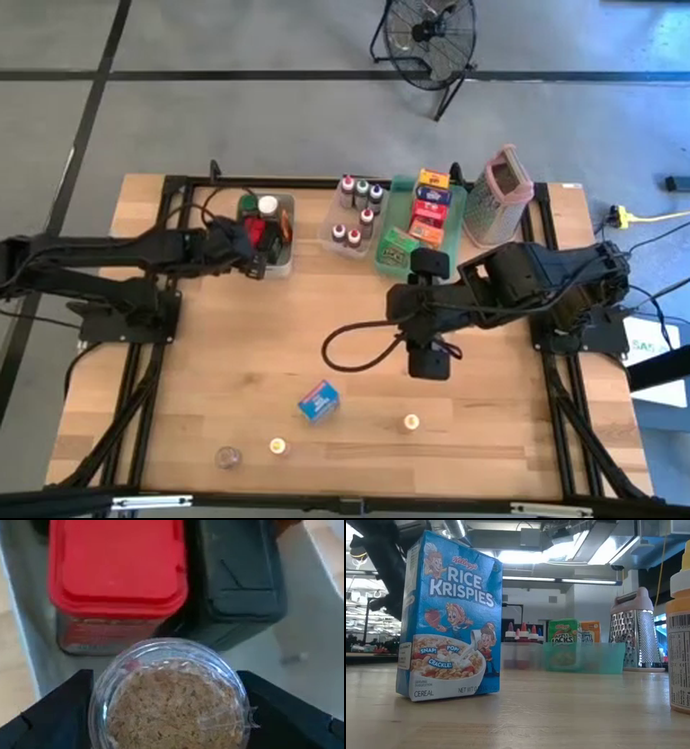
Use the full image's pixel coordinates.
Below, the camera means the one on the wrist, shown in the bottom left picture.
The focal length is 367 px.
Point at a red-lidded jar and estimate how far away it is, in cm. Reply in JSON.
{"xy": [116, 529], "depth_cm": 12.7}
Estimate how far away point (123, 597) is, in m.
0.121
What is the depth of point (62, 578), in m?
0.121
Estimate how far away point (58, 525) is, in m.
0.127
